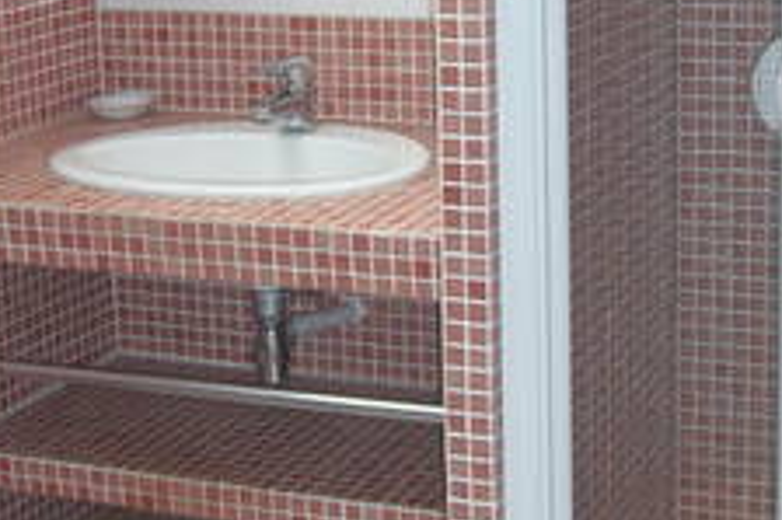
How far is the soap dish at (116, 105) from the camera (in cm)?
293.0
